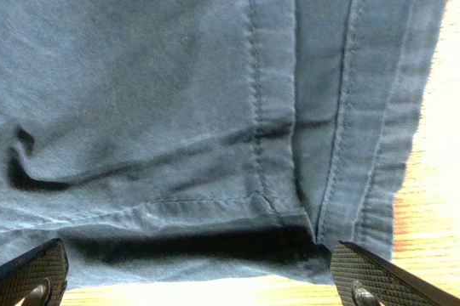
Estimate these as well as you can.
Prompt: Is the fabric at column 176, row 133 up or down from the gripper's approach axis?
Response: Up.

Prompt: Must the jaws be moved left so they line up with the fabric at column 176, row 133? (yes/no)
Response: Yes.

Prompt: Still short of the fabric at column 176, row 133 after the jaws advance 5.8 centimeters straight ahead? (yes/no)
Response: No.

